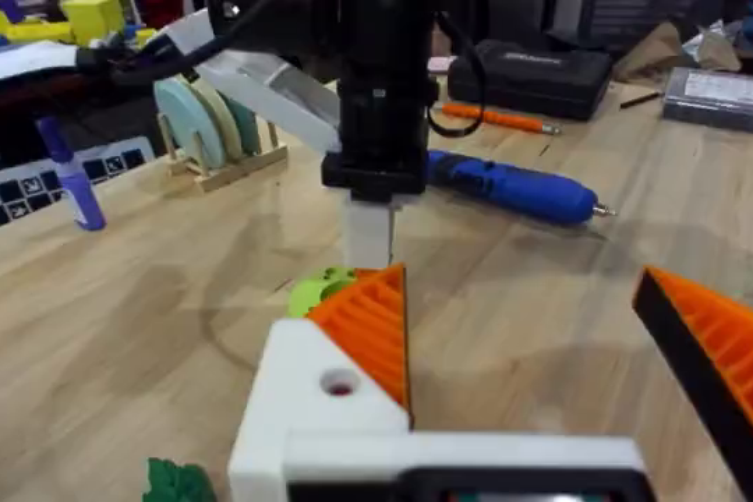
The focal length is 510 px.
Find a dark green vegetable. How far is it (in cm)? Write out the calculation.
Pixel: (173, 480)
Edges: (148, 479), (209, 479)
Apparent size = 209 - 148 = 61 px
True size: about 3.3 cm
Distance = focal length * true size / apparent size = 510 * 3.3 / 61 = 27.6 cm
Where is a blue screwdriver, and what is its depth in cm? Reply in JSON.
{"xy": [512, 187], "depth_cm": 52.7}
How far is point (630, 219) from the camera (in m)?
0.538
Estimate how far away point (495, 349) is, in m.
0.390
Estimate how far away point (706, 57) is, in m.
1.187
